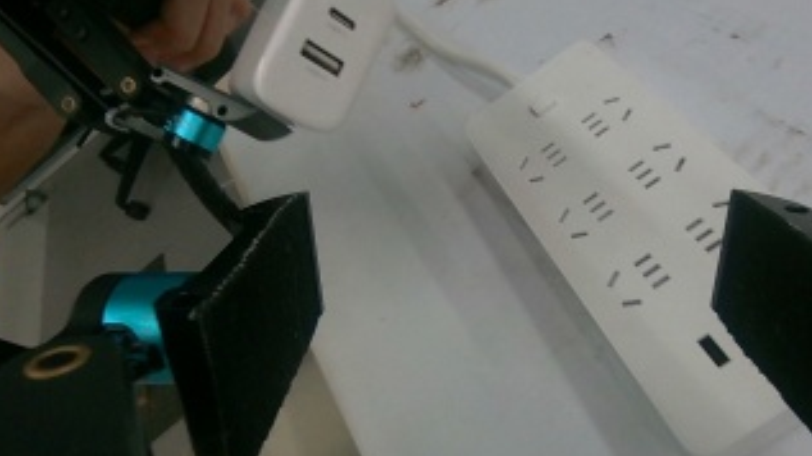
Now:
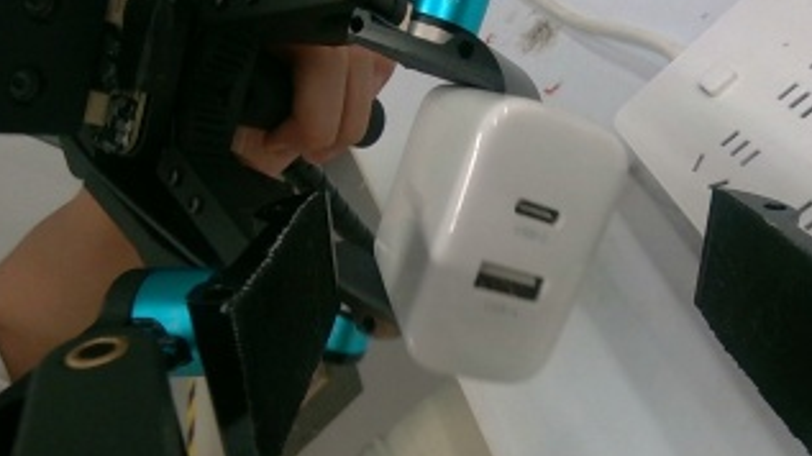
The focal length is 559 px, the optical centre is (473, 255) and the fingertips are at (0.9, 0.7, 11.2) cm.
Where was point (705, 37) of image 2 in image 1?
[537, 74]
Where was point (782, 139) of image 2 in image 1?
[581, 150]
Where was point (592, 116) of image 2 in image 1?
[447, 128]
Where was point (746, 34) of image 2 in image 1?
[565, 75]
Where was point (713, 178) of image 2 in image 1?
[533, 174]
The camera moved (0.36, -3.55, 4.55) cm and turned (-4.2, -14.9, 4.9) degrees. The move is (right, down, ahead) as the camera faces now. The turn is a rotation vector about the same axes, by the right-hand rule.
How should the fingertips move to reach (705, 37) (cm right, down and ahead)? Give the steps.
Match in image 1: (537, 74)
Lens distortion: small
Corrected for the turn = (537, 74) rotated by (4.2, 14.9, -4.9) degrees = (677, 2)
Shift in y = 2 - 37 = -35 px
Pixels from centre = 2 - 255 = -253 px
Depth = (focal length * move down - pixels from centre * move ahead) / shift = (559 * (-3.55) - (-253) * 4.55) / (-35) = (-1984.45 - (-1151.15)) / (-35) = -833.3 / (-35) = 23.8 cm
Right of the camera = (x - centre x) * depth / focal length = (705 - 473) * 23.8 / 559 = 9.9 cm
Down from the camera = (y - centre y) * depth / focal length = (37 - 255) * 23.8 / 559 = -9.3 cm
From the fingertips = (right, down, depth) - fingertips = (9.9, -9.3, 23.8) - (0.9, 0.7, 11.2) = (9.0, -10.0, 12.6) cm
Would the fingertips close on that exact spot? no
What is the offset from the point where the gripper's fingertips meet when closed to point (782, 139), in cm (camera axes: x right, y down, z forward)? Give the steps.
Match in image 1: (581, 150)
Lens distortion: small
Corrected for the turn = (581, 150) rotated by (4.2, 14.9, -4.9) degrees = (734, 79)
Shift in y = 79 - 139 = -60 px
Pixels from centre = 79 - 255 = -176 px
Depth = (focal length * move down - pixels from centre * move ahead) / shift = (559 * (-3.55) - (-176) * 4.55) / (-60) = (-1984.45 - (-800.8)) / (-60) = -1183.65 / (-60) = 19.7 cm
Right of the camera = (x - centre x) * depth / focal length = (782 - 473) * 19.7 / 559 = 10.9 cm
Down from the camera = (y - centre y) * depth / focal length = (139 - 255) * 19.7 / 559 = -4.1 cm
From the fingertips = (right, down, depth) - fingertips = (10.9, -4.1, 19.7) - (0.9, 0.7, 11.2) = (10.0, -4.8, 8.5) cm
Would the fingertips close on that exact spot? no
